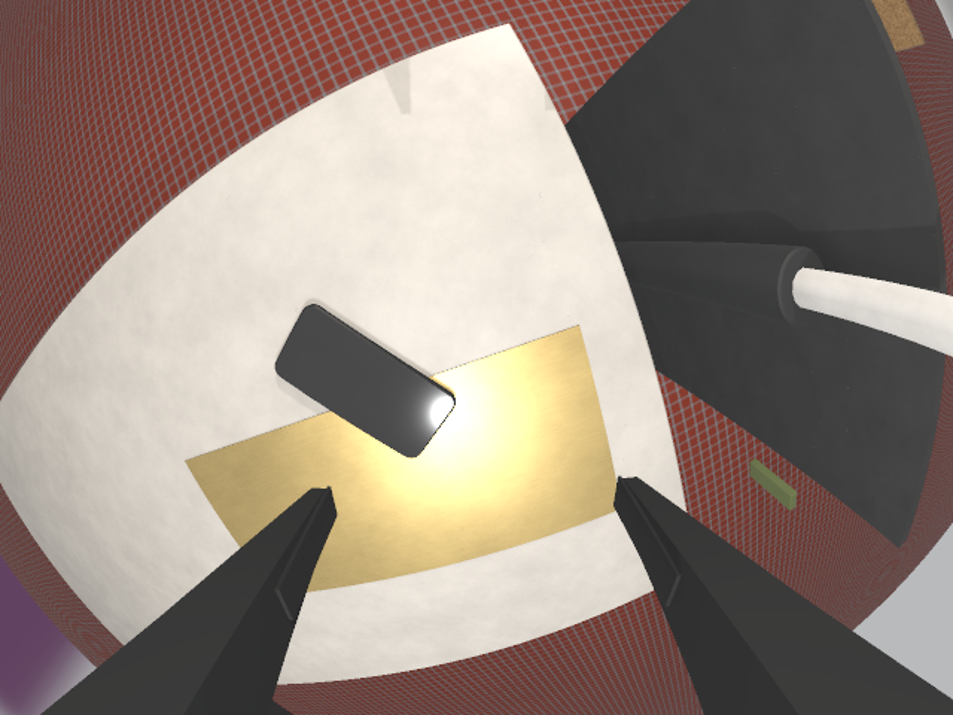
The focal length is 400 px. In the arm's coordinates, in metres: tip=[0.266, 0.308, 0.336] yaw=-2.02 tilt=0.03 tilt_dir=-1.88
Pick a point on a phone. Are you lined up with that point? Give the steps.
Phone: at (362, 382)
Where the gripper would land: (460, 325)
Gap right in the picture ≈ -0.087 m
Gap up in the picture ≈ -0.044 m
Picture right, in the arm's axes = (cos(yaw), sin(yaw)) = (cos(-2.02), sin(-2.02)) = (-0.434, -0.901)
Picture up, in the arm's axes = (-sin(yaw), cos(yaw)) = (0.901, -0.434)
Move = gap right × picture right + gap up × picture up = -0.087 × (-0.434, -0.901) + (-0.044) × (0.901, -0.434) = (-0.002, 0.097) m
Goal = tip + move = (0.266, 0.308) + (-0.002, 0.097) = (0.264, 0.405) m
Distance to move = √((-0.002)² + 0.097²) = 0.097 m
Lined up (within 0.02 m)? 0.097 ≥ 0.02, so no
